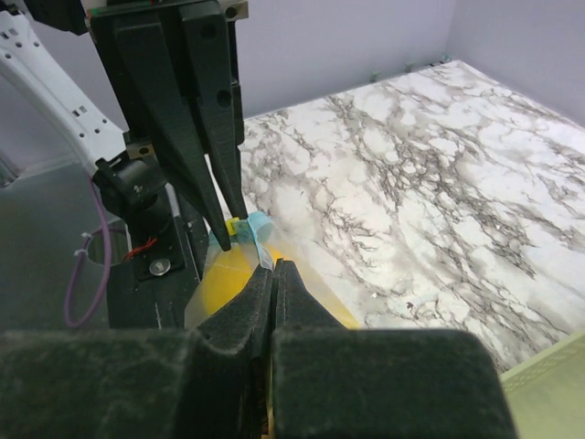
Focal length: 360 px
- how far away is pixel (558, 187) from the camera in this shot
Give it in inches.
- 22 in
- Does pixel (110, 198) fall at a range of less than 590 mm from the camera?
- yes
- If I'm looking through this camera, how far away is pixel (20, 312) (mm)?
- 490 mm
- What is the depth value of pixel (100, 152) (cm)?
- 45 cm
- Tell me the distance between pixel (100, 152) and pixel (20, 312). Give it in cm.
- 26 cm
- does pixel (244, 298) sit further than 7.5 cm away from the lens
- yes
